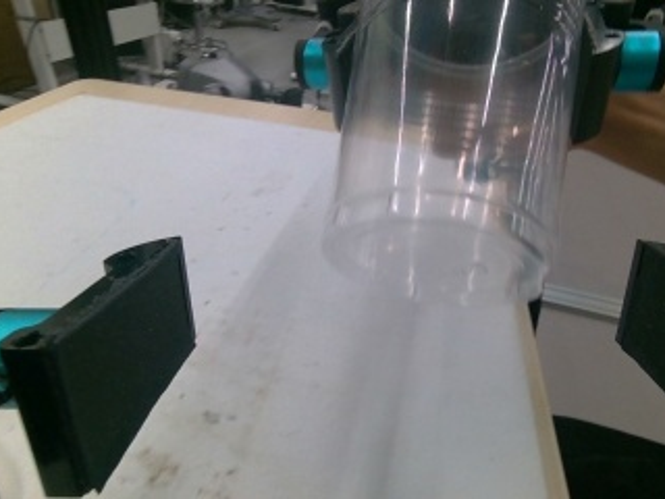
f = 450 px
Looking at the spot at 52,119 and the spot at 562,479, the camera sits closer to the spot at 562,479.
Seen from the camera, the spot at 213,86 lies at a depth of 1895 mm.
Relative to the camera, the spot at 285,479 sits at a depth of 204 mm.
